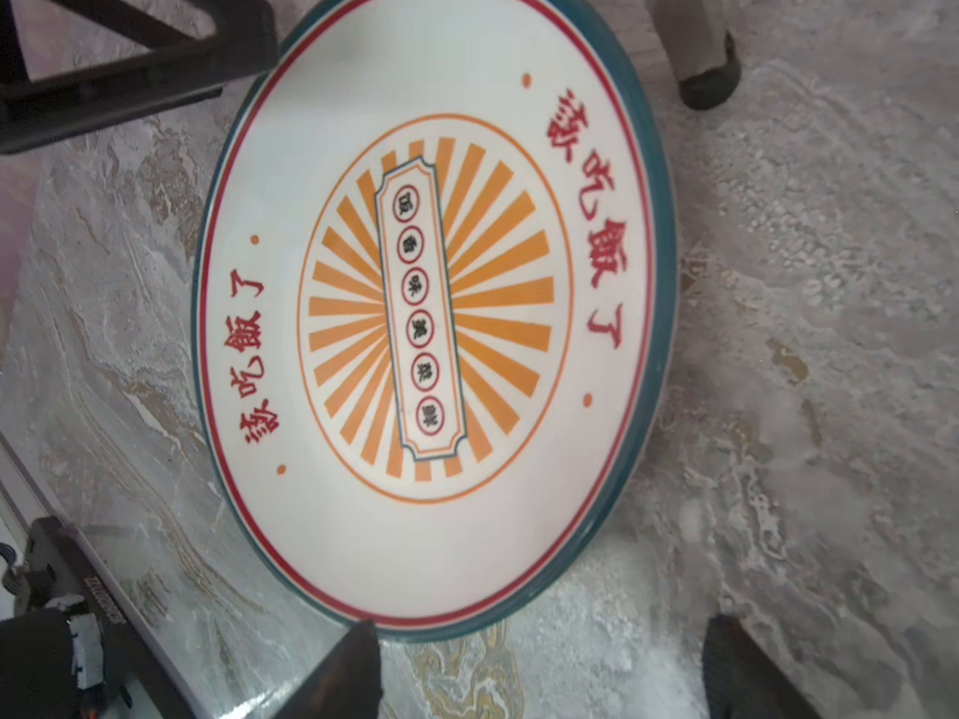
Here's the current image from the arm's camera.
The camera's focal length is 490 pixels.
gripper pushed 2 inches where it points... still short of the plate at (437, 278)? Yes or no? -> yes
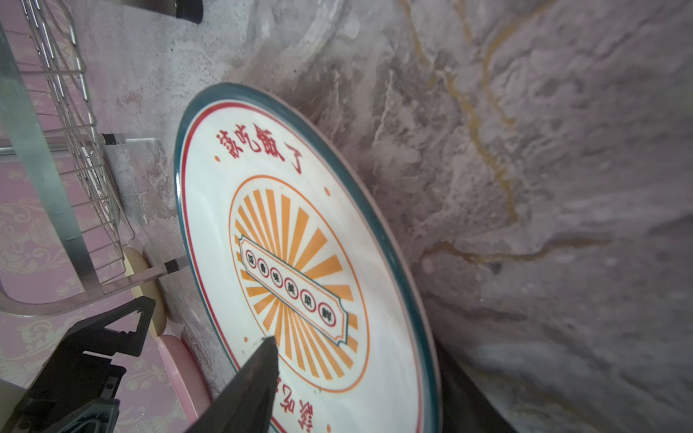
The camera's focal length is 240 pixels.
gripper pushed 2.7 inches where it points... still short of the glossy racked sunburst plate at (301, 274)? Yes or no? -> no
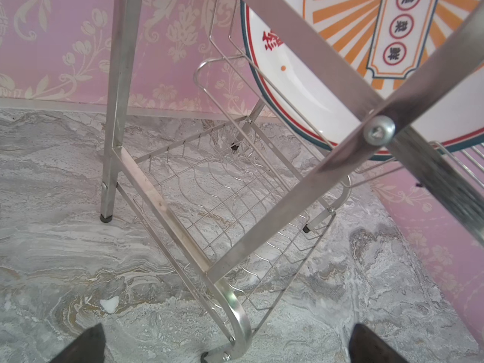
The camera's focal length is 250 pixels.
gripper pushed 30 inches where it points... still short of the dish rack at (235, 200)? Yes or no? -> no
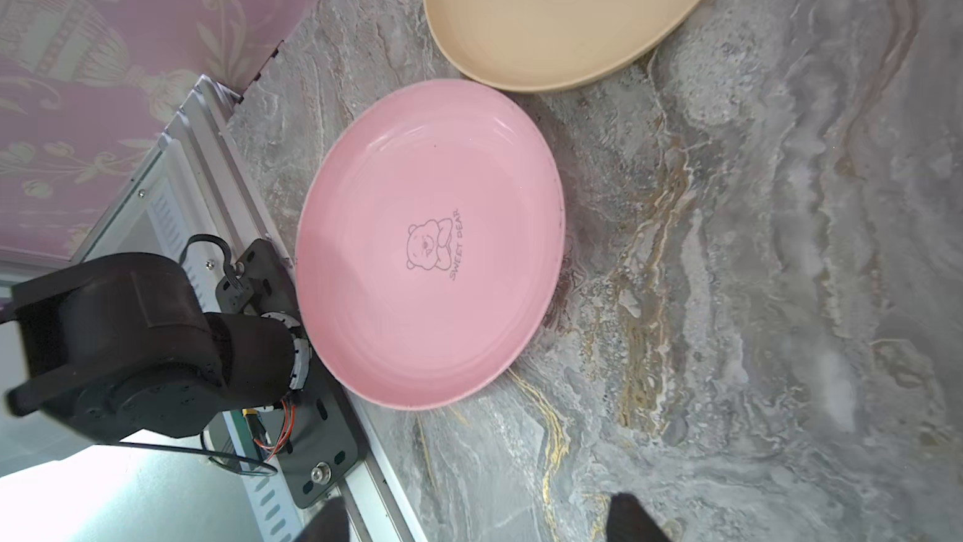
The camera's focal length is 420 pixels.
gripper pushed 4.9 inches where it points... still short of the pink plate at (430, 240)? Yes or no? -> yes
